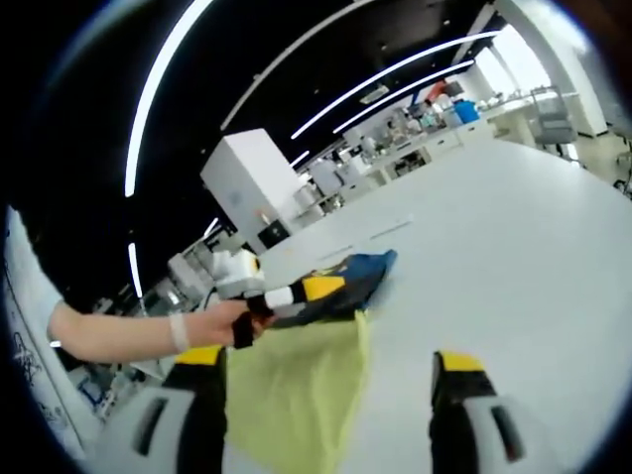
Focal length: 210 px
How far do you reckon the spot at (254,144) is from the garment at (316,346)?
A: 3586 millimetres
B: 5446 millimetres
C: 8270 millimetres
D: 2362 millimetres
A
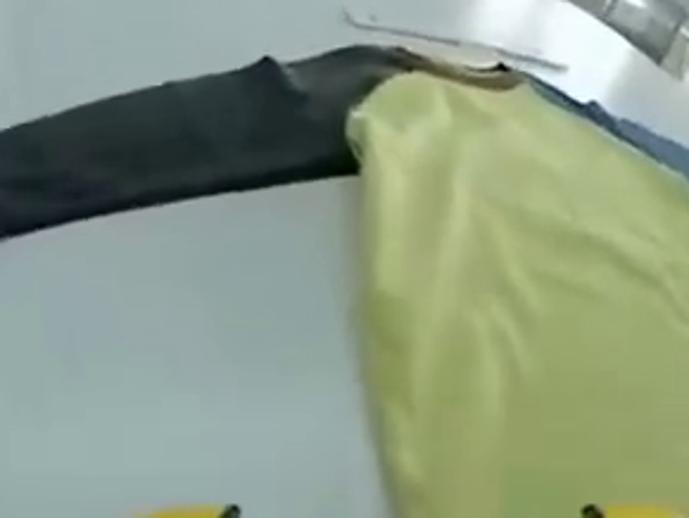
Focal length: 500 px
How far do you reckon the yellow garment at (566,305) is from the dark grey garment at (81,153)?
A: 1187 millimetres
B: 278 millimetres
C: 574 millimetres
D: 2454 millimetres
B
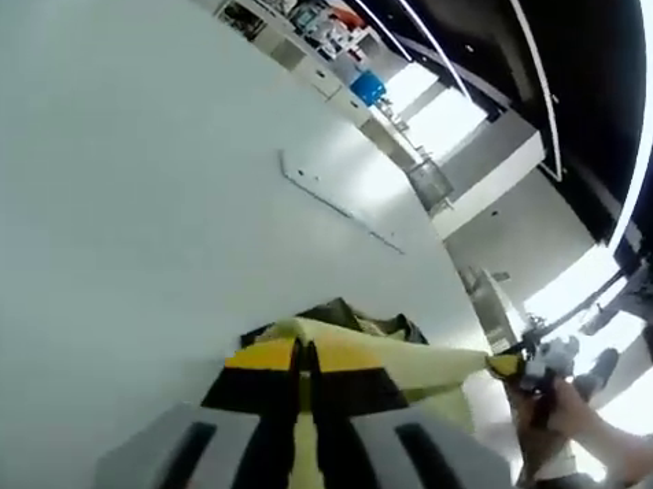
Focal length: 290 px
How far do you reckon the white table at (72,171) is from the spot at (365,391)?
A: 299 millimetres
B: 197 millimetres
B
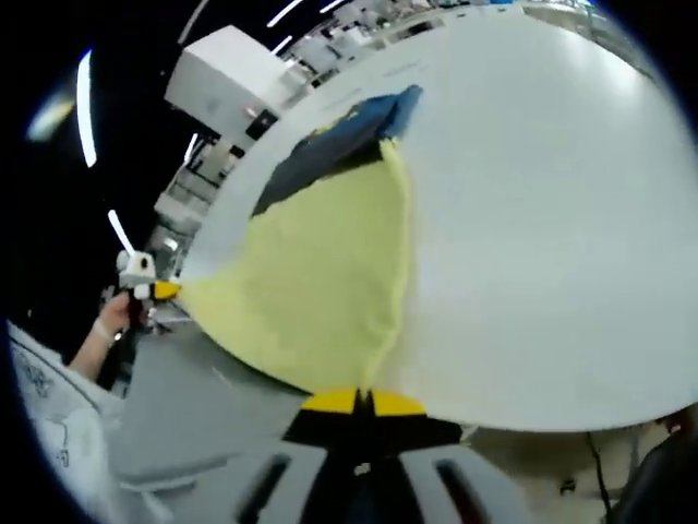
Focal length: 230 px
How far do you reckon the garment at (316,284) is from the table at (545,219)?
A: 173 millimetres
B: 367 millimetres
A
